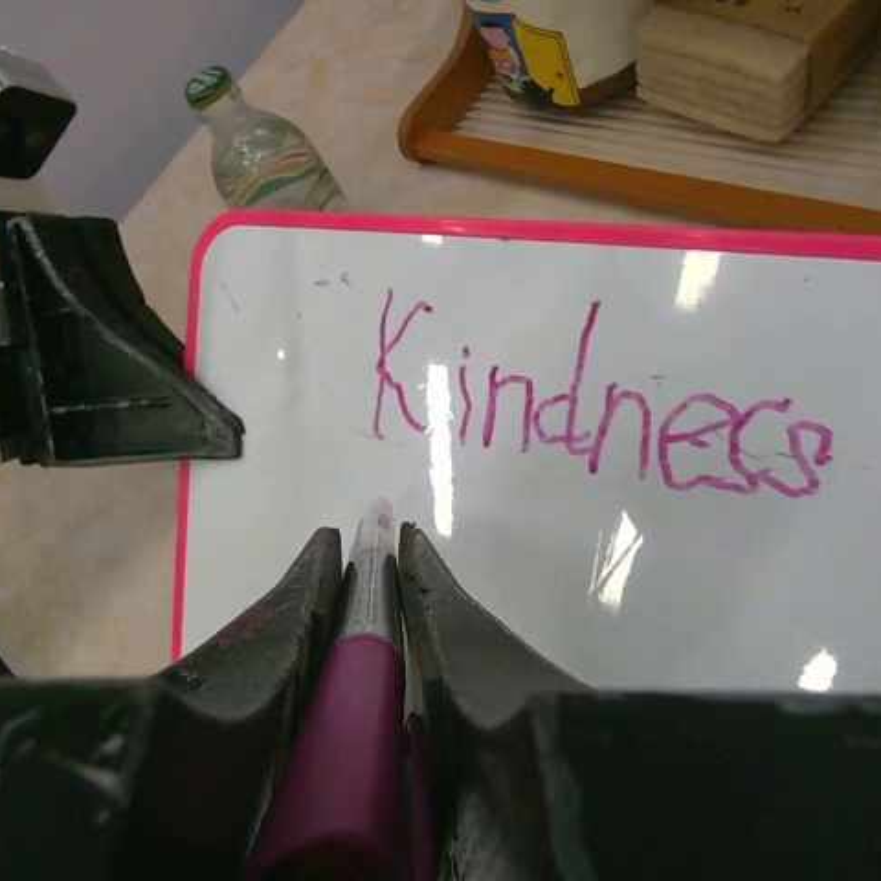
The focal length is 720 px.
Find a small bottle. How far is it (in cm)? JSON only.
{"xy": [268, 166], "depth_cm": 41.2}
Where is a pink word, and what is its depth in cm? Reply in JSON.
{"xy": [549, 421], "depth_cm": 21.5}
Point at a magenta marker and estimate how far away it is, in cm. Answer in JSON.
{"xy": [333, 825], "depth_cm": 6.3}
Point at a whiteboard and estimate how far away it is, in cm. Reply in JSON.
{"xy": [683, 448], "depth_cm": 19.4}
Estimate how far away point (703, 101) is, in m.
0.42
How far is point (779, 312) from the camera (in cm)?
17.8
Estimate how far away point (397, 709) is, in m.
0.08
